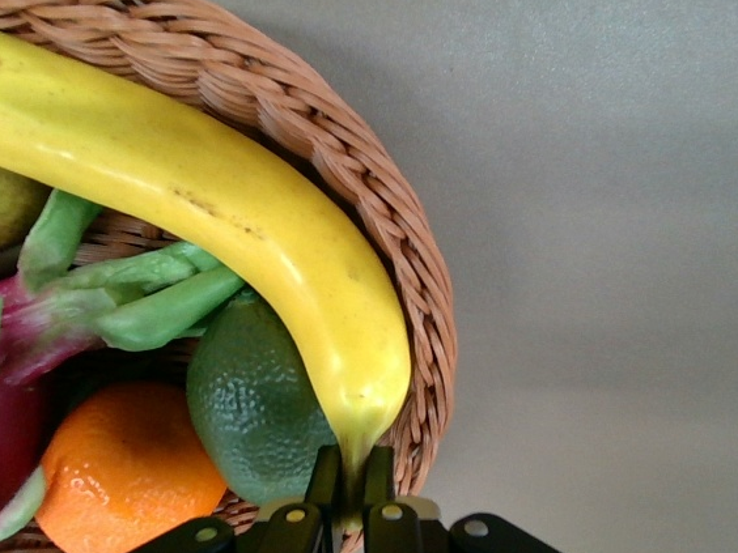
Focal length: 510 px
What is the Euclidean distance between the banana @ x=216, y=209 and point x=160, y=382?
Best guess: 10.5 cm.

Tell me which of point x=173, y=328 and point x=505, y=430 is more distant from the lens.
That would be point x=505, y=430.

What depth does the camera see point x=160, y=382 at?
The depth is 22.3 cm.

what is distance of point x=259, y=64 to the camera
About 14.7 cm.

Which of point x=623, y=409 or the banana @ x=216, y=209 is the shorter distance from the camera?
I'd say the banana @ x=216, y=209.

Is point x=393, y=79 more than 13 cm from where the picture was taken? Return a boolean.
true

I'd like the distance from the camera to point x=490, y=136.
Approximately 21.3 cm.

